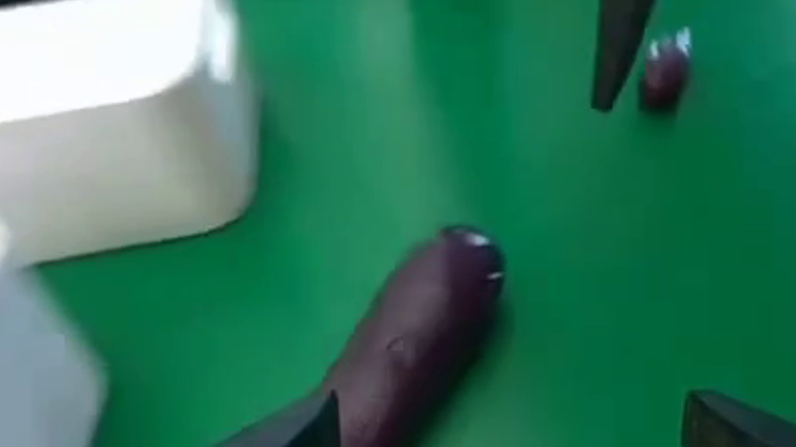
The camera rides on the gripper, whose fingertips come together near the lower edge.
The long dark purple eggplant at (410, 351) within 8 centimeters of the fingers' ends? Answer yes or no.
No.
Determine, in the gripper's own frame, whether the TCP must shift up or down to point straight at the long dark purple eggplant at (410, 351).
Down.
